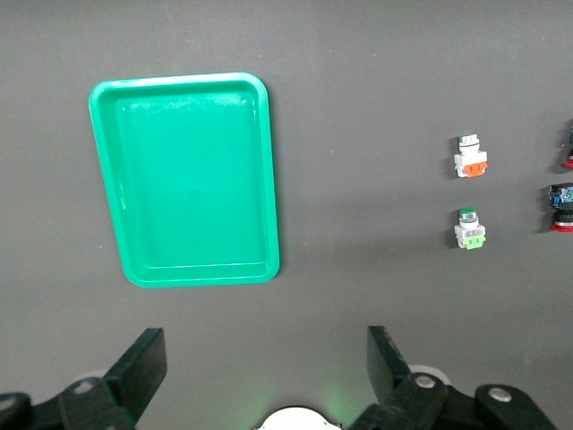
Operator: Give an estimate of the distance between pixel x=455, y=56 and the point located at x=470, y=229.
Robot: It's about 266 mm.
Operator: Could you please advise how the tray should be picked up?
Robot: Grip it by its raised rim.
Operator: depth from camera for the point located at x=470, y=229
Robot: The point located at x=470, y=229 sits about 558 mm away.
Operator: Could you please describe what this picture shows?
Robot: A green tray and several small toy-like pieces rest on a grey surface, with black gripper fingers visible along the bottom edge.
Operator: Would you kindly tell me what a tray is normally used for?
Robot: It is normally used for holding or carrying items.
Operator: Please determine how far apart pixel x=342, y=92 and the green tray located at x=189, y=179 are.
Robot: That's roughly 277 mm.
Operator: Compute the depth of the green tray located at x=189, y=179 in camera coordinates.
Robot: Its depth is about 565 mm.
